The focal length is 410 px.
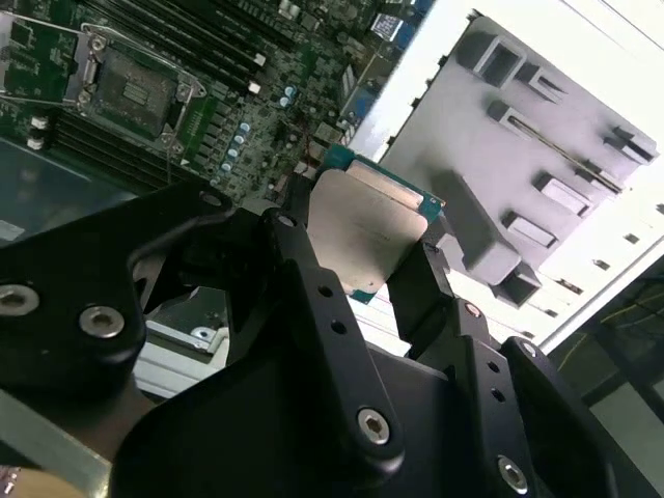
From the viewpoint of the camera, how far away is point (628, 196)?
0.413m

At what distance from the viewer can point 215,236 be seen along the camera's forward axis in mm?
102

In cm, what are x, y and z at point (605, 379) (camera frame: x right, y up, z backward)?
(116.5, -56.1, -172.1)

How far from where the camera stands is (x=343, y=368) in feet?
0.224

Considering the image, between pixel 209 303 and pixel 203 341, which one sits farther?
pixel 209 303

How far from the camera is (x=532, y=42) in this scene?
336mm

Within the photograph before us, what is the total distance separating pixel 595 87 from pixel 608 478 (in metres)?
0.377

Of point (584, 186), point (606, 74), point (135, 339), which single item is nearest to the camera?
point (135, 339)

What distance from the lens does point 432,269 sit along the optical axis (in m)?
0.135

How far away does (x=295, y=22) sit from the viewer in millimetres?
315

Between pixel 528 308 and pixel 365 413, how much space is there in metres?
0.487

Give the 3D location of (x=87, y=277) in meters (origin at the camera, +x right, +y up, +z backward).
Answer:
(-0.039, -0.005, -0.066)

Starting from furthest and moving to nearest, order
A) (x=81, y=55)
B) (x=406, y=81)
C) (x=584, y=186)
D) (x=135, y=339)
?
(x=584, y=186)
(x=81, y=55)
(x=406, y=81)
(x=135, y=339)

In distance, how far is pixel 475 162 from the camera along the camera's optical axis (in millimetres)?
387

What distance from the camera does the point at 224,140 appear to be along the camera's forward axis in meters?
0.363

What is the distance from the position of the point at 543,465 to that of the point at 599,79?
14.78 inches

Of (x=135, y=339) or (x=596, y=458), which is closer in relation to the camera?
(x=135, y=339)

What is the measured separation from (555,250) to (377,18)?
306mm

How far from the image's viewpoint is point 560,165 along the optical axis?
0.388m

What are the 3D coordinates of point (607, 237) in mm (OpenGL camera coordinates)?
(298, 11, -437)

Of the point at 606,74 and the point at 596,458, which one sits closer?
the point at 596,458

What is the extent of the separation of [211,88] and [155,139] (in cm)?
7.0

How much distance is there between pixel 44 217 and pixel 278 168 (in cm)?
19.1
